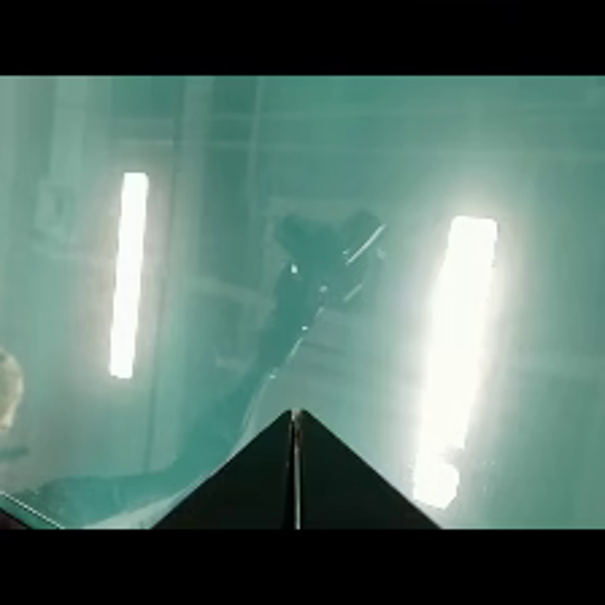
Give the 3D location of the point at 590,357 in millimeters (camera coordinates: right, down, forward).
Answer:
(179, 12, 340)

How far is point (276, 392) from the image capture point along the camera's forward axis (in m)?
0.471

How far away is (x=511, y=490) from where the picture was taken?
0.373m

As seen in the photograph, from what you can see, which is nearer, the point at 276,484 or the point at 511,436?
the point at 276,484

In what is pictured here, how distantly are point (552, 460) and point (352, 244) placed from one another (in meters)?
0.183

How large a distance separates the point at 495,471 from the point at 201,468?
24.5 cm

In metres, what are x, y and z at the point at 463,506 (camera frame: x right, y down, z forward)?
(0.127, 0.108, 0.392)

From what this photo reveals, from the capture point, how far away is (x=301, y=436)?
0.150 m

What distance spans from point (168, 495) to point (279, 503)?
0.462m

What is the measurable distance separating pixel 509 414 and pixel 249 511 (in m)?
0.302

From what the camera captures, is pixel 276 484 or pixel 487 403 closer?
pixel 276 484

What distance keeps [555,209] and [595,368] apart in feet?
0.297

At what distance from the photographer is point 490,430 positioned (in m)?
0.378

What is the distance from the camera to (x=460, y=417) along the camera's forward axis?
0.388 metres

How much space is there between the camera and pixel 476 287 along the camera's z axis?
37.6 centimetres

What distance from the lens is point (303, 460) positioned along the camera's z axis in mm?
143

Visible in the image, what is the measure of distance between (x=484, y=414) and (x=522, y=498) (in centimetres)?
5.3

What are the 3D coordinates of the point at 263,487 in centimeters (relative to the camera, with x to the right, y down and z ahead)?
(0.0, 2.9, 11.9)

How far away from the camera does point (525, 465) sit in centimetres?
36.7

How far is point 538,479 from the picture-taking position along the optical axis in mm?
363
